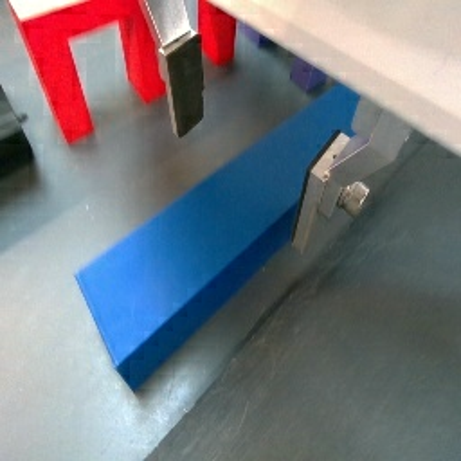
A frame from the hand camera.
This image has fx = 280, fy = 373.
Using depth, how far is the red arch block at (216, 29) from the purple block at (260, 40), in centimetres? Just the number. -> 5.6
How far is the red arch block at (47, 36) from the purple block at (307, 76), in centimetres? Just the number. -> 19.1
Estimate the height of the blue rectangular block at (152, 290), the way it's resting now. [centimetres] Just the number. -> 3.8
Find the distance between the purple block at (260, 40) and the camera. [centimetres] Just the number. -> 27.2
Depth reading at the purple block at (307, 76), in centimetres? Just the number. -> 24.1
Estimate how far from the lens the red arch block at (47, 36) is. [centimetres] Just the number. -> 15.8
